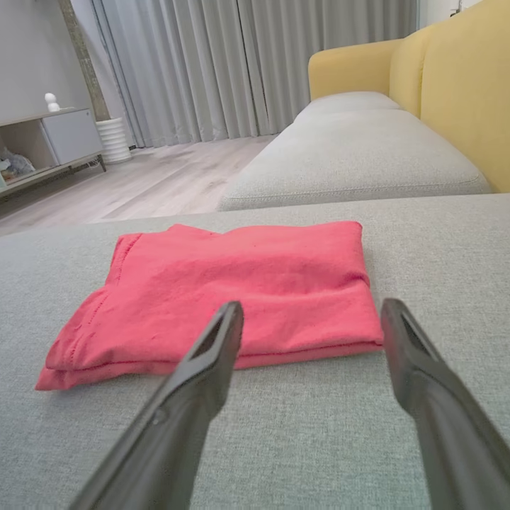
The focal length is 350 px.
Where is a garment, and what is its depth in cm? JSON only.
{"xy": [289, 270], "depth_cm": 24.3}
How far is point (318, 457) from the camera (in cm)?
17.2
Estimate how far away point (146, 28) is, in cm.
321.6
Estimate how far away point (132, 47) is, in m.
3.306
